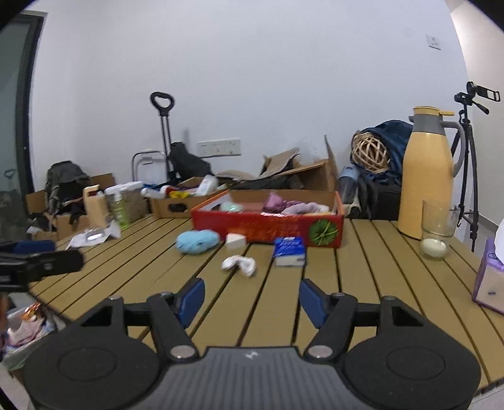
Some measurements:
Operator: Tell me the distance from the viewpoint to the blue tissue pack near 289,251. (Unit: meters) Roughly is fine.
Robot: 0.40 m.
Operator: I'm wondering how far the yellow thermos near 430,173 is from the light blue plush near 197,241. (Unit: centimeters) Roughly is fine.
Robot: 51 cm.
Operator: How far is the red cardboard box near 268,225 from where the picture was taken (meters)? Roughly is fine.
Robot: 0.47 m.
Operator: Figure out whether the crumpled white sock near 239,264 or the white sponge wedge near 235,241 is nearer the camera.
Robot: The crumpled white sock.
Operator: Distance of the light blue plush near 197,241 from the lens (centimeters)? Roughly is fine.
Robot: 45 cm.
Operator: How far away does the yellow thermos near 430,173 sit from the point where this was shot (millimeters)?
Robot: 389 mm.
